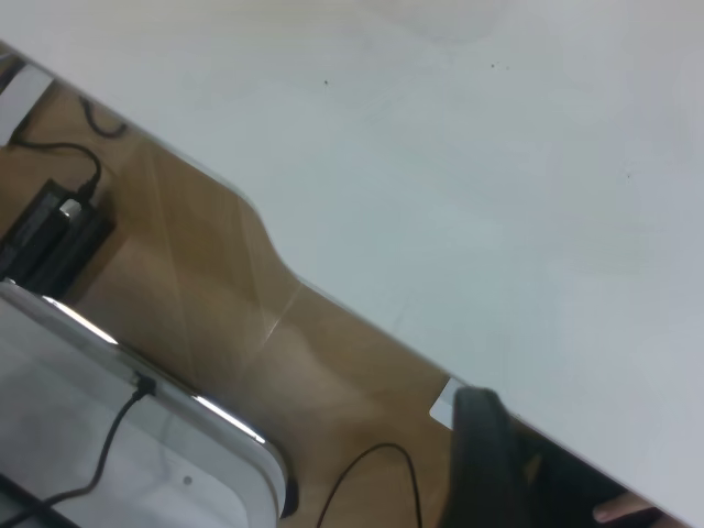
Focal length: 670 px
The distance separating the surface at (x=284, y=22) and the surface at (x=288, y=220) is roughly 12.2 cm.
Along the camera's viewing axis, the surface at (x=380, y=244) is 39.0 cm out.
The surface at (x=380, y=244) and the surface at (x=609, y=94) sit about 16.7 cm from each other.
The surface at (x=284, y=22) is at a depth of 40.7 cm.
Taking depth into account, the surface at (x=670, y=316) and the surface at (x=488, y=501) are 34.3 cm apart.
